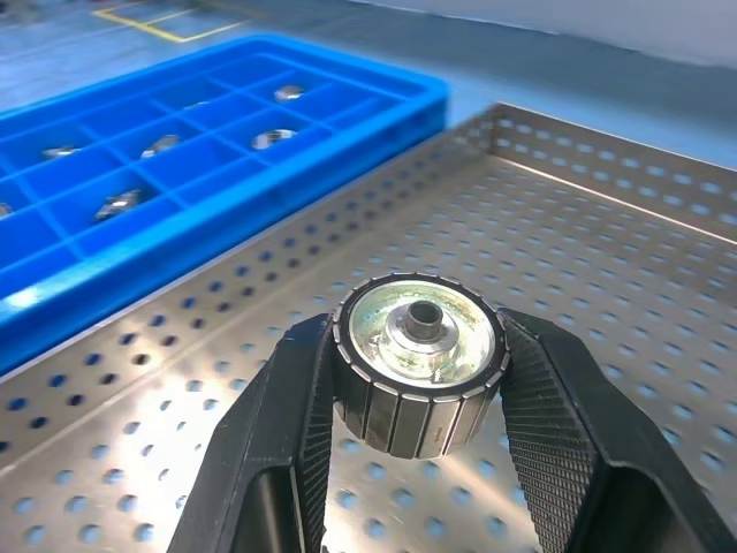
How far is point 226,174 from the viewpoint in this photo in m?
0.296

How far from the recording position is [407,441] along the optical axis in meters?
0.084

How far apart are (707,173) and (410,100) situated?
187 mm

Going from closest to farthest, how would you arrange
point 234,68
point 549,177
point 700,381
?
point 700,381
point 549,177
point 234,68

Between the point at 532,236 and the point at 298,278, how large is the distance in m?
0.153

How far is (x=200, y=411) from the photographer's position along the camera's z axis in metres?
0.218

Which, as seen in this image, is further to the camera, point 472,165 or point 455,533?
point 472,165

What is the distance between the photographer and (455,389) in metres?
0.078

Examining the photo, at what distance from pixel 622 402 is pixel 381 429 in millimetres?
40

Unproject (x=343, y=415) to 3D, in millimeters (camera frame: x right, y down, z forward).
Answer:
(-4, 29, 93)

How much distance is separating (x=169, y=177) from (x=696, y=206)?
0.348 meters

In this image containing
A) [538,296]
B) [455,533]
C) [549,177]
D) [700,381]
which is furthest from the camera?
[549,177]

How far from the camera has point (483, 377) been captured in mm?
80

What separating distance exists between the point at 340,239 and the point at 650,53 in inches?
17.96

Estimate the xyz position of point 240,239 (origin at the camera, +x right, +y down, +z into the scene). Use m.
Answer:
(-0.068, -0.019, 0.252)

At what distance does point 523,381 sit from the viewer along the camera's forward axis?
0.079 m

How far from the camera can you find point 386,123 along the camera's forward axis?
291 millimetres

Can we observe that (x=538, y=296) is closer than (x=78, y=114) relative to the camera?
Yes

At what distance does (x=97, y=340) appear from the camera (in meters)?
0.206

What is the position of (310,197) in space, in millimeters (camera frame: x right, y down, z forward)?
(-32, -46, 276)

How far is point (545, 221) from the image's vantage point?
0.308 meters

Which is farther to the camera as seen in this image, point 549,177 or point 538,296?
point 549,177

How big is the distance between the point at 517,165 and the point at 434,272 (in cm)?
14.2
